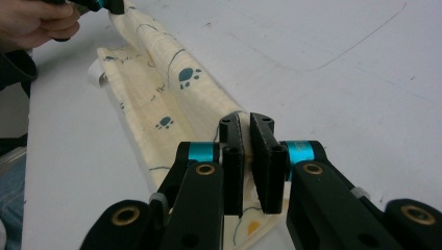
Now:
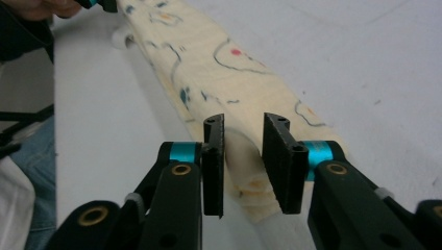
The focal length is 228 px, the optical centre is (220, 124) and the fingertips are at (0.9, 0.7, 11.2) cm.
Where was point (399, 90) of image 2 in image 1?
[343, 136]
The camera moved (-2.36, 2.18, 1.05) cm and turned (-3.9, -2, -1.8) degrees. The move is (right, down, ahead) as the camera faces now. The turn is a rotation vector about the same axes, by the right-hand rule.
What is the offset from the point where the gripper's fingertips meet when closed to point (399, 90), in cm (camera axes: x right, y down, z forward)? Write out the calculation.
In image 1: (343, 136)
Lens distortion: small
Corrected for the turn = (343, 136) rotated by (3.9, 2, 1.8) degrees = (353, 125)
Parallax in x = 353 - 399 = -46 px
Pixels from centre = 353 - 220 = 133 px
Depth = (focal length · move right - pixels from centre · move ahead) / parallax = (228 · (-2.36) - 133 · 1.05) / (-46) = (-538.08 - 139.65) / (-46) = -677.73 / (-46) = 14.7 cm
Right of the camera ≈ 11.7 cm
Down from the camera ≈ -2.3 cm
Offset = (right, down, depth) - fingertips = (11.7, -2.3, 14.7) - (0.9, 0.7, 11.2) = (10.8, -3.0, 3.5) cm
Between the fingers? no
